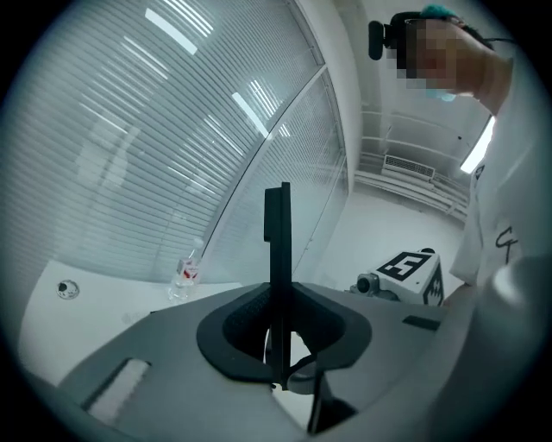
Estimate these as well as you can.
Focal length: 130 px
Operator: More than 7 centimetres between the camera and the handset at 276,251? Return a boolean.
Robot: true
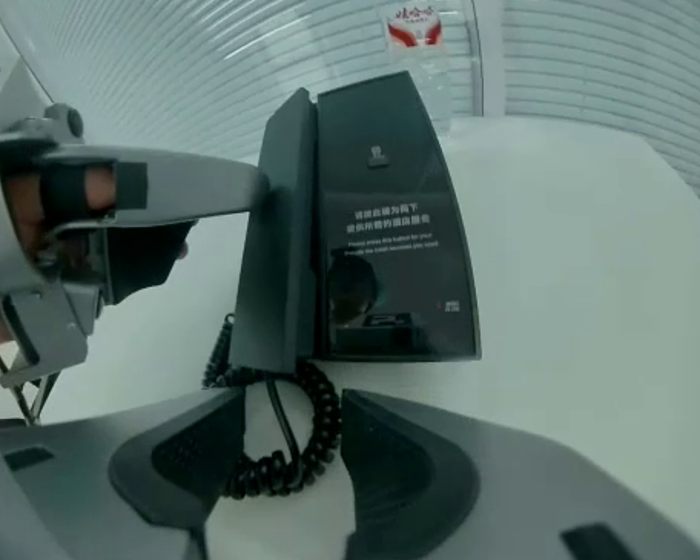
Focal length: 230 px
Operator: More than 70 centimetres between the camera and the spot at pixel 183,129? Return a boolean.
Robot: false
